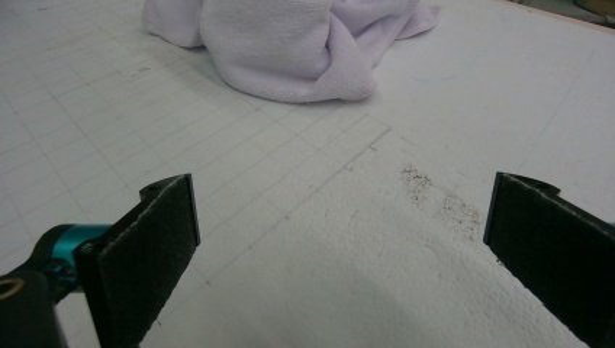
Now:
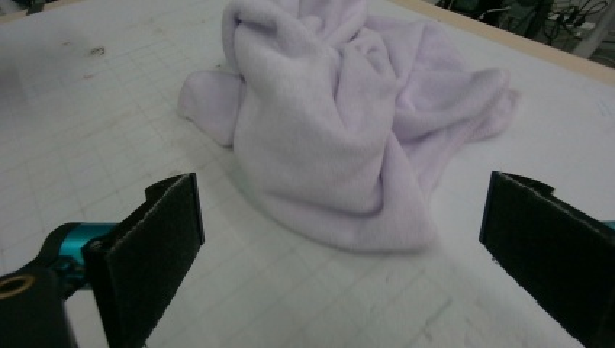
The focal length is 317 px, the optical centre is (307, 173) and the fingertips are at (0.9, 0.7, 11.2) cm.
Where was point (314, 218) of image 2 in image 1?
[274, 83]
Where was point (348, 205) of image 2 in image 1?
[303, 62]
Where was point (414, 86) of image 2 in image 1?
out of view
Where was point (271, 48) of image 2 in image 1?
out of view
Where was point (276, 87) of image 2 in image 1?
out of view
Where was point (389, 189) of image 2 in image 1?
[335, 49]
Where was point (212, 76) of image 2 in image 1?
out of view
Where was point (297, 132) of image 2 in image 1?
out of view
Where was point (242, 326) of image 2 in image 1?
[218, 157]
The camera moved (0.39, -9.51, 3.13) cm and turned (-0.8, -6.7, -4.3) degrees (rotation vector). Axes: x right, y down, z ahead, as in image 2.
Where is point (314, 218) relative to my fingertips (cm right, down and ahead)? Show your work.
Same point in image 1: (274, 83)
Lens distortion: small
With the camera's turn undone = (274, 83) rotated by (0.8, 6.7, 4.3) degrees = (318, 78)
Shift in y = 78 - 218 = -140 px
Pixels from centre = 78 - 173 = -95 px
Depth = (focal length × move down - pixels from centre × move ahead) / shift = (317 × (-9.51) - (-95) × 3.13) / (-140) = (-3014.67 - (-297.35)) / (-140) = -2717.32 / (-140) = 19.4 cm
Right of the camera = (x - centre x) × depth / focal length = (314 - 307) × 19.4 / 317 = 0.4 cm
Down from the camera = (y - centre y) × depth / focal length = (218 - 173) × 19.4 / 317 = 2.8 cm
Offset = (right, down, depth) - fingertips = (0.4, 2.8, 19.4) - (0.9, 0.7, 11.2) = (-0.5, 2.1, 8.2) cm
If I closed now, would that point be between the fingertips? no
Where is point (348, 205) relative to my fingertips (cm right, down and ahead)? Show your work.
Same point in image 1: (303, 62)
Lens distortion: small
With the camera's turn undone = (303, 62) rotated by (0.8, 6.7, 4.3) degrees = (349, 58)
Shift in y = 58 - 205 = -147 px
Pixels from centre = 58 - 173 = -115 px
Depth = (focal length × move down - pixels from centre × move ahead) / shift = (317 × (-9.51) - (-115) × 3.13) / (-147) = (-3014.67 - (-359.95)) / (-147) = -2654.72 / (-147) = 18.1 cm
Right of the camera = (x - centre x) × depth / focal length = (348 - 307) × 18.1 / 317 = 2.3 cm
Down from the camera = (y - centre y) × depth / focal length = (205 - 173) × 18.1 / 317 = 1.8 cm
Offset = (right, down, depth) - fingertips = (2.3, 1.8, 18.1) - (0.9, 0.7, 11.2) = (1.4, 1.1, 6.9) cm
If I closed now, would that point be between the fingertips? no
